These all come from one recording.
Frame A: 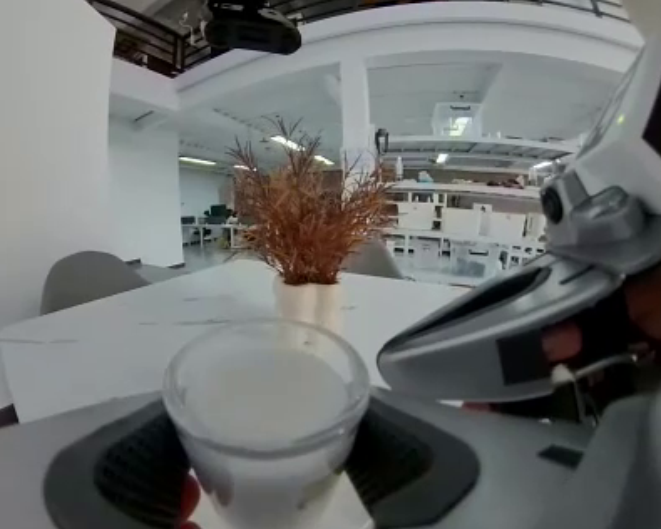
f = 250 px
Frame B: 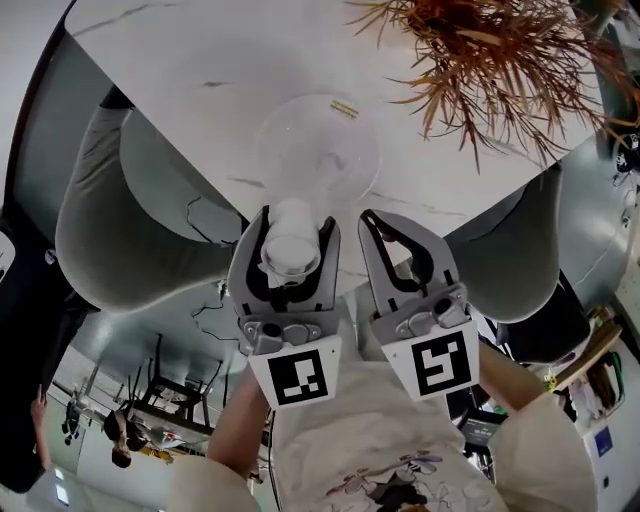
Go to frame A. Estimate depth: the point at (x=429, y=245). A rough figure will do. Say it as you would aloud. Eight feet.
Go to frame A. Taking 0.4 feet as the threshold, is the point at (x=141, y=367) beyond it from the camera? Yes.
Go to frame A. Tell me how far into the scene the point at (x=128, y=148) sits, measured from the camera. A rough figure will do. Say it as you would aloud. Ten feet.
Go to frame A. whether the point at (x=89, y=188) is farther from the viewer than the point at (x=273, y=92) No.
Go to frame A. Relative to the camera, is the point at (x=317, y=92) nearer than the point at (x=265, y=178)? No.
